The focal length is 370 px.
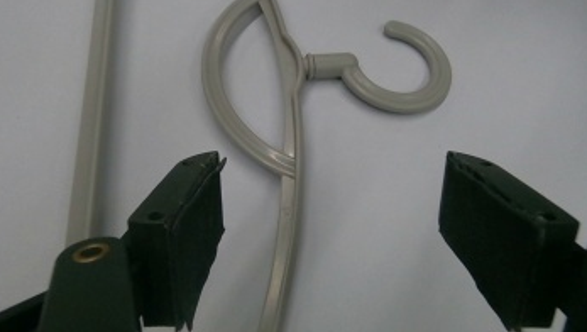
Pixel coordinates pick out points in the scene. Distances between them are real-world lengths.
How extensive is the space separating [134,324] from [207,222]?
3.7 centimetres

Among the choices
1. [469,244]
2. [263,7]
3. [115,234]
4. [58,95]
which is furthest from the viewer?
[263,7]

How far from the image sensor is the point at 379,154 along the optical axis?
179 millimetres

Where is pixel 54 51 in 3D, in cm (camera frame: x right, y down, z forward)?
(-12.9, -6.2, 19.5)

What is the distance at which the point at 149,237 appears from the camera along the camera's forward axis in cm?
6.8

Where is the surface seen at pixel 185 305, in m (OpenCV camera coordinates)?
(-0.022, 0.028, 0.075)

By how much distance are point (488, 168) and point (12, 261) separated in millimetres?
176

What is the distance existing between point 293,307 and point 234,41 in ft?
0.467

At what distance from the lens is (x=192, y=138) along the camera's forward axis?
177 mm

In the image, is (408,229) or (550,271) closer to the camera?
(550,271)

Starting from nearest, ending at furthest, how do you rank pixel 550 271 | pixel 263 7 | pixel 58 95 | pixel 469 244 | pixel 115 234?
1. pixel 550 271
2. pixel 469 244
3. pixel 115 234
4. pixel 58 95
5. pixel 263 7

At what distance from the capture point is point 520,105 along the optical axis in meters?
0.197

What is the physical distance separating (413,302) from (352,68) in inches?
4.55

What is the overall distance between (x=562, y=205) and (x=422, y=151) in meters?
0.069

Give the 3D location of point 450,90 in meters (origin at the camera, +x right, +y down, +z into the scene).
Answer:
(0.086, -0.041, 0.199)

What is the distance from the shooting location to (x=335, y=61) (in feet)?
0.625

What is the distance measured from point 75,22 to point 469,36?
0.230m

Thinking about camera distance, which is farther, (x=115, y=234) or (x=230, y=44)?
(x=230, y=44)

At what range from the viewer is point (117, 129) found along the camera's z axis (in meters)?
0.177

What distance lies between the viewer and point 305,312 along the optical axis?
0.480 ft

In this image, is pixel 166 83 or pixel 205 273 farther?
pixel 166 83

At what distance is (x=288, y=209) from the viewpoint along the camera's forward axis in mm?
157

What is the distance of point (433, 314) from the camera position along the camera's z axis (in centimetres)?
14.9
